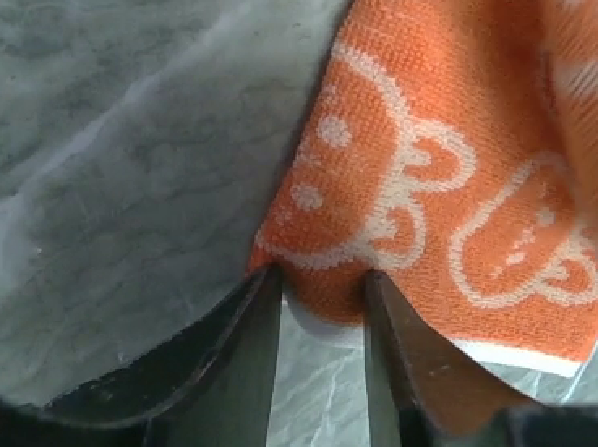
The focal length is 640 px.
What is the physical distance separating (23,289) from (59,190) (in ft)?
0.07

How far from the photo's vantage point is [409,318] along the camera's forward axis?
11.0 centimetres

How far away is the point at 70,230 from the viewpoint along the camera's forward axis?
0.409 ft

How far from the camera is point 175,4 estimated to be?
11.6 cm

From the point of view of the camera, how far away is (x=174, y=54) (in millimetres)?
120

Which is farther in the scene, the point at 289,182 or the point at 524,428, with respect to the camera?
the point at 289,182

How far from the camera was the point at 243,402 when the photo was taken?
0.10m

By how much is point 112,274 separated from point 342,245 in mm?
50

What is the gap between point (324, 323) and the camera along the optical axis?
15.8 centimetres

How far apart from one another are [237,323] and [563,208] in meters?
0.09

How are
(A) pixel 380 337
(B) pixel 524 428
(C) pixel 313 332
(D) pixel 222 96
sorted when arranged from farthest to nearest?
1. (C) pixel 313 332
2. (D) pixel 222 96
3. (A) pixel 380 337
4. (B) pixel 524 428

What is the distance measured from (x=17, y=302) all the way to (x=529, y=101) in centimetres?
11.6

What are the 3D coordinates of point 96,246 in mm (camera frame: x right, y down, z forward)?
(-40, 5, 129)

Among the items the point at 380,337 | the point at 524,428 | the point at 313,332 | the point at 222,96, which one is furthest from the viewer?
the point at 313,332

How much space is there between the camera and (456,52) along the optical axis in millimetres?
133

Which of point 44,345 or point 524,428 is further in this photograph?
point 44,345

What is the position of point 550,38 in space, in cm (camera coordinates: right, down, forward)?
(4.6, -3.4, 11.2)

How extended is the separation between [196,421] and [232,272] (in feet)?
0.25

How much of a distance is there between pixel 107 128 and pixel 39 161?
0.043ft

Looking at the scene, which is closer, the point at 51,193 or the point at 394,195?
the point at 51,193

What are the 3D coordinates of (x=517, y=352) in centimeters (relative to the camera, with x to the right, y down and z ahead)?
(6.4, 3.8, 18.3)

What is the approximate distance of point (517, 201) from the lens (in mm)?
156

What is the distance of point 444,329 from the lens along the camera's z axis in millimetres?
171
